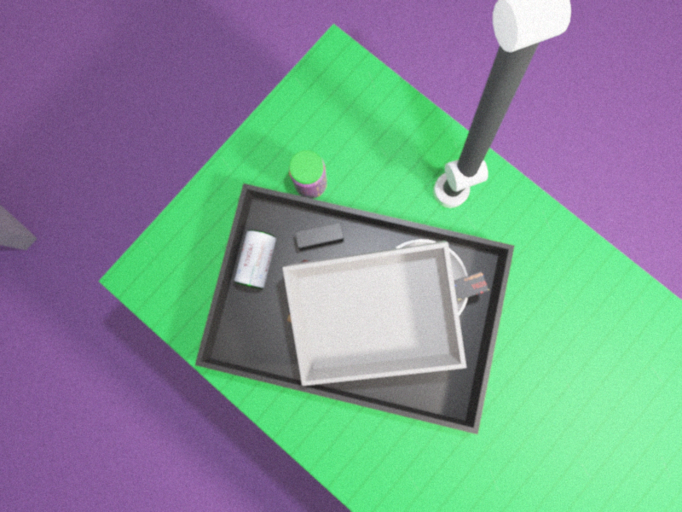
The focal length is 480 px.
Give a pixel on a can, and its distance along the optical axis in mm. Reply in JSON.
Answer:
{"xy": [255, 258], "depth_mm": 1041}

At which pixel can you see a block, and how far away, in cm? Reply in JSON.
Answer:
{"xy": [320, 236], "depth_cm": 105.7}

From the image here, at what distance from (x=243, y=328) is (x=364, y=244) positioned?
0.33 m

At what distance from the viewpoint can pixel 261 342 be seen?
108.4cm

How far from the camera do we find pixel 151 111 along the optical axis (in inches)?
77.09

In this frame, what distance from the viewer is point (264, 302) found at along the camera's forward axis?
109.4 cm

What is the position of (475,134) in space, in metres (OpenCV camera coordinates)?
(0.221, -0.200, 0.799)

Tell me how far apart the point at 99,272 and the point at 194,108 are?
0.75m

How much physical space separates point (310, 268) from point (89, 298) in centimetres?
125.3

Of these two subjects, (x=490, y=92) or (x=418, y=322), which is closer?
(x=490, y=92)

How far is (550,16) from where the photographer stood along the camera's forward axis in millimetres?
543

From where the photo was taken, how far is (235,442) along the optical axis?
5.894 feet

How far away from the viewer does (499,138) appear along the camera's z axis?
6.323 ft

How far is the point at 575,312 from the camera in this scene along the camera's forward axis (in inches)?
42.78

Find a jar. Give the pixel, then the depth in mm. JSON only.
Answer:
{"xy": [308, 174], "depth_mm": 999}

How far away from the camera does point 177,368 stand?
1.83 m

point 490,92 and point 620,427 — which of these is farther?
point 620,427

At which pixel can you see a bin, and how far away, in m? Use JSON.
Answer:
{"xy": [375, 314], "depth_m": 1.000}

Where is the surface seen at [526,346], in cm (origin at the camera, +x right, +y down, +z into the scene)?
(41.3, 20.0, 107.9)

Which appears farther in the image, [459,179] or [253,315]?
[253,315]

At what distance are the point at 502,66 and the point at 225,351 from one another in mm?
797
